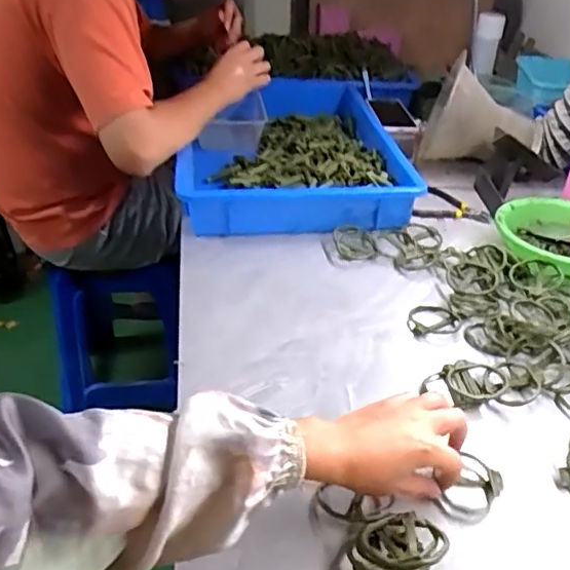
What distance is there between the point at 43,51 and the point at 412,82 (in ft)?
2.490

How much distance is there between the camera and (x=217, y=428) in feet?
1.324

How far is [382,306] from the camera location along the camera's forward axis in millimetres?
772

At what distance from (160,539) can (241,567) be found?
101 millimetres

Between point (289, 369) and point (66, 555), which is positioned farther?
point (289, 369)

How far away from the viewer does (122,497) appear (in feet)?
1.224

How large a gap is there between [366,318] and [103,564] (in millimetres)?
447

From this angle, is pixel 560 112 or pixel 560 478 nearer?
pixel 560 478

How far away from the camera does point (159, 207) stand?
1193mm

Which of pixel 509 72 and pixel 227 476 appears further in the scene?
pixel 509 72

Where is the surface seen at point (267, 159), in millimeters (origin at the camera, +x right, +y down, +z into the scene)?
(-29, -226, 1112)

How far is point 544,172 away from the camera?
3.440 ft

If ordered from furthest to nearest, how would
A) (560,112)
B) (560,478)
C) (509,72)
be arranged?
(509,72) > (560,112) > (560,478)

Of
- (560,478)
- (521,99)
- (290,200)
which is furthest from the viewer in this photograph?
(521,99)

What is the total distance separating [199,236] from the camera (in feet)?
3.053

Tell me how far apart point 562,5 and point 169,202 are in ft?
3.365

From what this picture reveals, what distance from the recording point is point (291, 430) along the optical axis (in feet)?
1.425

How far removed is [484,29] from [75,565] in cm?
143.4

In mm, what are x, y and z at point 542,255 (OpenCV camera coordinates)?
(353, -41, 795)

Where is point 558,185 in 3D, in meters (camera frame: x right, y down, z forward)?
(0.496, -0.181, 1.058)

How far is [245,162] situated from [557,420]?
706 millimetres

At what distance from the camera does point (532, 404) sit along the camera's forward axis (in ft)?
2.028

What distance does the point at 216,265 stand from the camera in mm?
869
